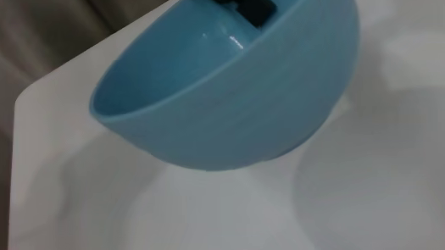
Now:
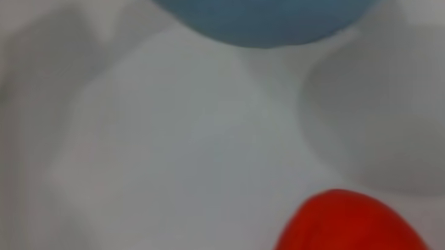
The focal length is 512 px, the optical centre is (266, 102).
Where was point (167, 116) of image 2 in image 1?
[226, 214]
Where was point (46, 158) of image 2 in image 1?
out of view
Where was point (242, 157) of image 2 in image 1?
out of view
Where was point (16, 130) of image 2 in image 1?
[83, 246]
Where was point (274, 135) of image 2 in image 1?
[339, 223]
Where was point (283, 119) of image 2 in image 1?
[347, 204]
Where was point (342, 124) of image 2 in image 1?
[413, 202]
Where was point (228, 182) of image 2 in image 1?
out of view
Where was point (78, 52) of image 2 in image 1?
[139, 158]
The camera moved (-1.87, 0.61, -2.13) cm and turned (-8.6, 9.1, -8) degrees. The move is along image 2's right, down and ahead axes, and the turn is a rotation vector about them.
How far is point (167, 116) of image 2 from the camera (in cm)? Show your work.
In image 1: (226, 214)
Lens distortion: small
With the camera's turn undone = (226, 214) rotated by (8.6, -9.1, 8) degrees = (134, 125)
Disparity in x = 134 − 167 = -33 px
Pixels from centre = 134 − 266 = -132 px
Depth = (focal length × move right − pixels from centre × move ahead) ÷ disparity = (512 × (-1.87) − (-132) × (-2.13)) ÷ (-33) = (-957.44 − 281.16) ÷ (-33) = -1238.6 ÷ (-33) = 37.5 cm
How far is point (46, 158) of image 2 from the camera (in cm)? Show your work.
In image 1: out of view, so can't triangulate
Depth ≈ 37.7 cm
